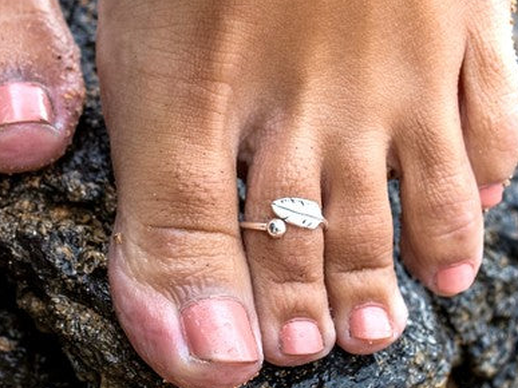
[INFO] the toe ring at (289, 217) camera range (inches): 13.3
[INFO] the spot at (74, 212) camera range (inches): 13.7
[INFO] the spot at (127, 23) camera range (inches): 13.8
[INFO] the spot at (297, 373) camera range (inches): 13.3
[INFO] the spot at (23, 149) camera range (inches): 13.5
